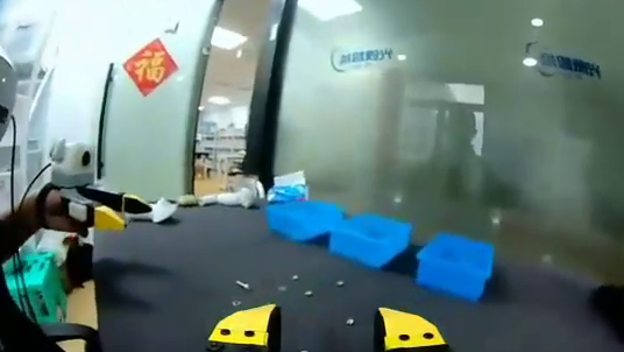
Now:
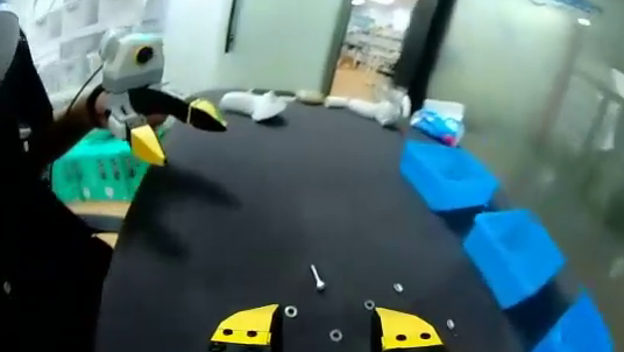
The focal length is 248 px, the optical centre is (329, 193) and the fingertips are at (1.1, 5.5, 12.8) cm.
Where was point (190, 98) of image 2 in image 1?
[120, 193]
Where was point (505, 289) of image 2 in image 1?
[374, 255]
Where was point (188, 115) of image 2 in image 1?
[122, 205]
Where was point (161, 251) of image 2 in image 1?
[133, 307]
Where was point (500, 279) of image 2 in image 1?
[366, 251]
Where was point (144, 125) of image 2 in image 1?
[102, 206]
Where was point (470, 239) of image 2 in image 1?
[335, 242]
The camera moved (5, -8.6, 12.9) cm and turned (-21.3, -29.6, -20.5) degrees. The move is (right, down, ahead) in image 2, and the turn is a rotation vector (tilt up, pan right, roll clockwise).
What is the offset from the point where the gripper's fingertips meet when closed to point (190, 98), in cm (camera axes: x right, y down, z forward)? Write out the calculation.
Same point in image 1: (120, 193)
Lens distortion: too large to triangulate
Depth by eye ≈ 24.4 cm
Right of the camera ≈ -16.4 cm
Down from the camera ≈ -11.2 cm
Offset = (right, down, depth) − fingertips = (-16.4, -11.2, 24.4) − (1.1, 5.5, 12.8) = (-17.5, -16.7, 11.6) cm
Is that point where the fingertips would close? no
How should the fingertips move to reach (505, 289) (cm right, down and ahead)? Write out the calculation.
Same point in image 1: (374, 255)
Lens distortion: too large to triangulate
Depth by eye ≈ 21.6 cm
Right of the camera ≈ 20.4 cm
Down from the camera ≈ 11.2 cm
Offset = (right, down, depth) − fingertips = (20.4, 11.2, 21.6) − (1.1, 5.5, 12.8) = (19.3, 5.7, 8.8) cm
Is that point where the fingertips would close? no
